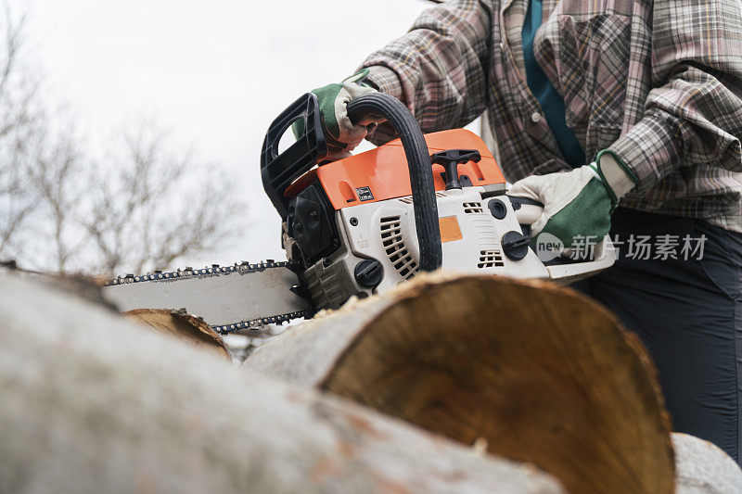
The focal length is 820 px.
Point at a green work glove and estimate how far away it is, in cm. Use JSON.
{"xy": [578, 198], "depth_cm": 82.2}
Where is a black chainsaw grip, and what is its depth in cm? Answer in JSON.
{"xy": [414, 165], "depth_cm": 66.8}
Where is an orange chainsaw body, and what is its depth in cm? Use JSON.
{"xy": [394, 171], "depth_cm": 75.8}
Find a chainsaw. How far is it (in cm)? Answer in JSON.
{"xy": [364, 226], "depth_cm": 72.3}
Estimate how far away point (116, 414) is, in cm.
35.8
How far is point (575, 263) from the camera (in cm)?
83.1
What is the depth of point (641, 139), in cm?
83.1
